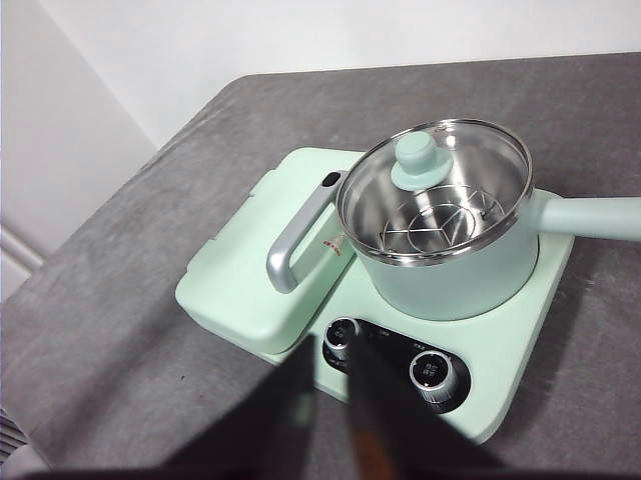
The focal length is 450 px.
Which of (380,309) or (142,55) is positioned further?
(142,55)

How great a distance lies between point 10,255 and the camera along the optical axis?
1.358 m

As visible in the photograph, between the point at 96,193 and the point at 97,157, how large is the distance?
0.395 feet

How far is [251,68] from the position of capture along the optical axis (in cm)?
103.0

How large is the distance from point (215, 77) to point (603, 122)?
887mm

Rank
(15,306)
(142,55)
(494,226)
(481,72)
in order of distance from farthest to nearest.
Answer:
(142,55), (15,306), (481,72), (494,226)

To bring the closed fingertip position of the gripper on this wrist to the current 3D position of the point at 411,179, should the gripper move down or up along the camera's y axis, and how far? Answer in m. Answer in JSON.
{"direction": "up", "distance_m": 0.075}

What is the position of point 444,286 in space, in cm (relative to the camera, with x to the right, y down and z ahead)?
(8.8, 3.7, 34.4)

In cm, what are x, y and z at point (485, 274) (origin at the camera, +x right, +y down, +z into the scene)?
(11.7, 2.7, 33.8)

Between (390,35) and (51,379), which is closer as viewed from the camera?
(51,379)

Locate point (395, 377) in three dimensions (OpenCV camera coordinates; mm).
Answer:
(14, 29, 93)

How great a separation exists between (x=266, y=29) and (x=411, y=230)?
679 mm

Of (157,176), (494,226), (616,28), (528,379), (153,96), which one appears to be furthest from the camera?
(153,96)

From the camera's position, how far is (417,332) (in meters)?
0.385

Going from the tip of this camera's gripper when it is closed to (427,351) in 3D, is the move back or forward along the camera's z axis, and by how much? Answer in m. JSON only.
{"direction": "forward", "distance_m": 0.227}

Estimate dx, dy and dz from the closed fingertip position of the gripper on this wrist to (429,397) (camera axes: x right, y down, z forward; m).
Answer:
(0.073, 0.088, 0.212)

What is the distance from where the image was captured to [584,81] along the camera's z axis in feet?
1.954

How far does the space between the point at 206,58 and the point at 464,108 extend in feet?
2.273

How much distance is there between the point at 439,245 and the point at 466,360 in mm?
100

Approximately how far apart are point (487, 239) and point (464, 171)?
10.8cm

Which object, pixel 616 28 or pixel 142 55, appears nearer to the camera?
pixel 616 28

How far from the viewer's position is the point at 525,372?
38.4cm

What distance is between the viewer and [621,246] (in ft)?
1.395

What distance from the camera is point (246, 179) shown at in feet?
2.478

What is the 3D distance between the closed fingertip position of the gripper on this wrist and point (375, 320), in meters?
0.292

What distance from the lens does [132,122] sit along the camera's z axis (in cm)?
156.5

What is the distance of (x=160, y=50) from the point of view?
1.152 metres
